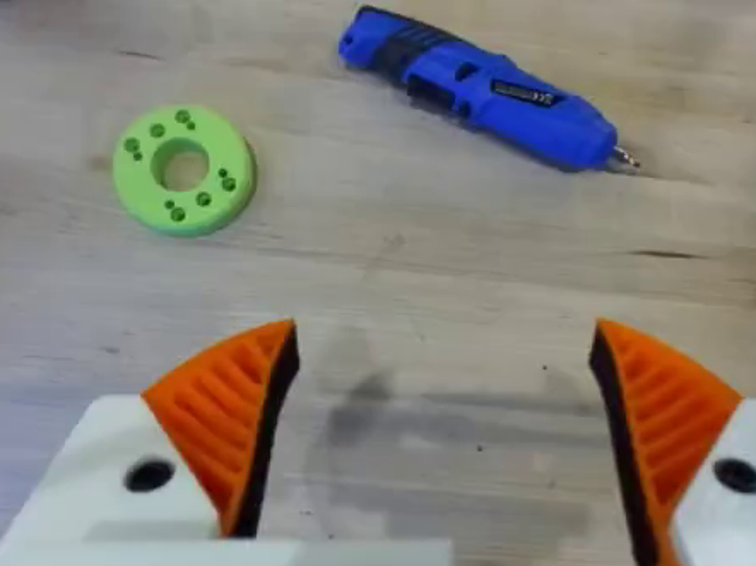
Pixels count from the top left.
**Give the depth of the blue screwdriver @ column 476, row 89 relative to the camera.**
Roughly 434 millimetres.

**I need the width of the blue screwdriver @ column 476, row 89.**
That'd be about 56 millimetres.

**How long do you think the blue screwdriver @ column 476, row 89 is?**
Estimated 237 millimetres.

